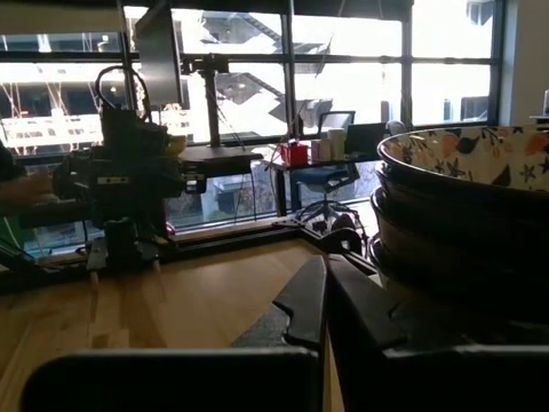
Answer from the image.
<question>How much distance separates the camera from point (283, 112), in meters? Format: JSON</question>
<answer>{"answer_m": 3.648}</answer>
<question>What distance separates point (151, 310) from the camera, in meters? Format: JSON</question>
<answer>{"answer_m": 0.552}</answer>
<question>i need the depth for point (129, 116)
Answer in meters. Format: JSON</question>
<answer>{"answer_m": 0.602}</answer>
